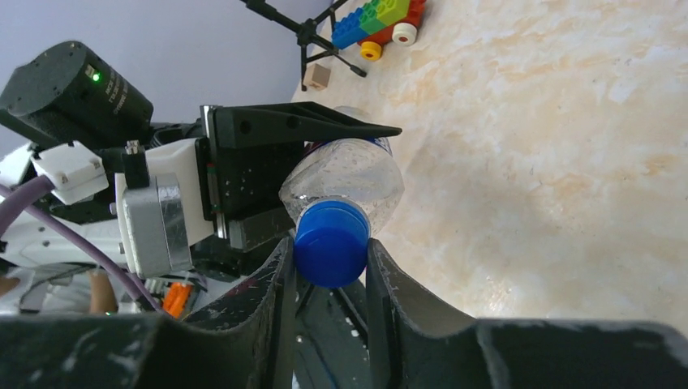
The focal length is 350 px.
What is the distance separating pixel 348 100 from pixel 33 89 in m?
0.367

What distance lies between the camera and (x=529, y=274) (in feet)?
0.789

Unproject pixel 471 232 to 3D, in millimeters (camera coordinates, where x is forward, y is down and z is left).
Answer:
(286, 29, -104)

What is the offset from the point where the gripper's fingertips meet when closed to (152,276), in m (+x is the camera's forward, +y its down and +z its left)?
(0.009, 0.016, 0.083)

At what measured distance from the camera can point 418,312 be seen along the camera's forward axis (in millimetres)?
75

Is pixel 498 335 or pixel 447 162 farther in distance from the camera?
pixel 447 162

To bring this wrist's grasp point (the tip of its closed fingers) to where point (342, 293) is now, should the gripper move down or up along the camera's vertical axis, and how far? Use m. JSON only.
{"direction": "down", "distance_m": 0.093}

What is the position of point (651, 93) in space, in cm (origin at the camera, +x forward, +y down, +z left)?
(20.9, -6.2, -18.5)

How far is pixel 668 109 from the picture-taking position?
0.656 ft

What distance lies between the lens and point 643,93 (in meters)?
0.212

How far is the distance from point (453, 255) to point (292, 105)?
178 mm

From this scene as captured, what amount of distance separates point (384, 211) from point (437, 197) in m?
0.144

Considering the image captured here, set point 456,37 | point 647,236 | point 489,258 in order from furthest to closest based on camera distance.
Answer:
1. point 456,37
2. point 489,258
3. point 647,236

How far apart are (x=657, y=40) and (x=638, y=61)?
1.4cm

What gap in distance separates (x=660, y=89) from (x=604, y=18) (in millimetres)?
72

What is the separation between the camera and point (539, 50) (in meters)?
0.277

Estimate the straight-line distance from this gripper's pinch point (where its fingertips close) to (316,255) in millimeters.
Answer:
17

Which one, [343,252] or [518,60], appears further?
[518,60]

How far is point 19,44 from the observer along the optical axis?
52.7cm

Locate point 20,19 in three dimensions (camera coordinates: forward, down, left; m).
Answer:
(0.518, -0.265, 0.481)

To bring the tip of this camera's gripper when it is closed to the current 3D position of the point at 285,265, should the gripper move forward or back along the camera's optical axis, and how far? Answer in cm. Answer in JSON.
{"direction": "back", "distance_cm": 3.8}

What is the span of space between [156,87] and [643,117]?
2.237 ft

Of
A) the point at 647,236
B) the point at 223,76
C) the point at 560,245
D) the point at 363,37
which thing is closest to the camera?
the point at 647,236

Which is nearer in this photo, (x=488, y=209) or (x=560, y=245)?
(x=560, y=245)

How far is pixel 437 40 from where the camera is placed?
0.381m

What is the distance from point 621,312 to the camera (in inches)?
7.65

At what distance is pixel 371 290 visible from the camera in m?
0.091
